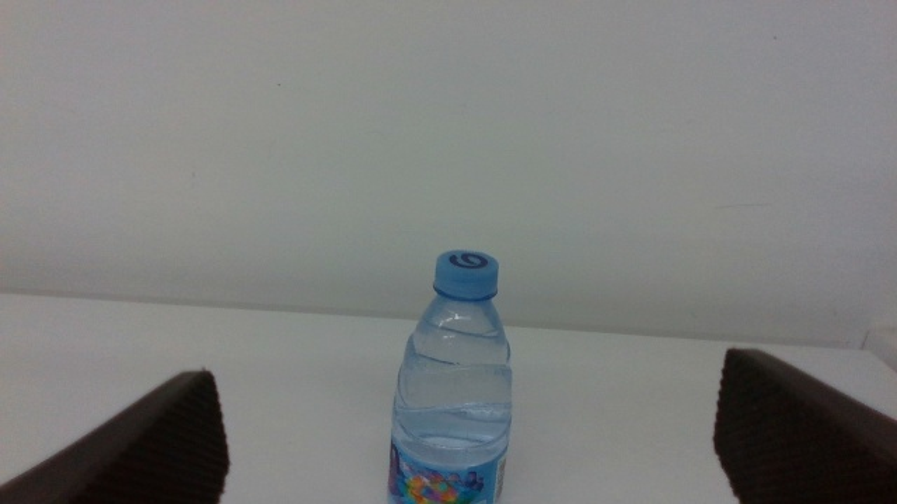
> Please report the distance between the fingertips and the bottle. A rough figure will do.
Approx. 23cm
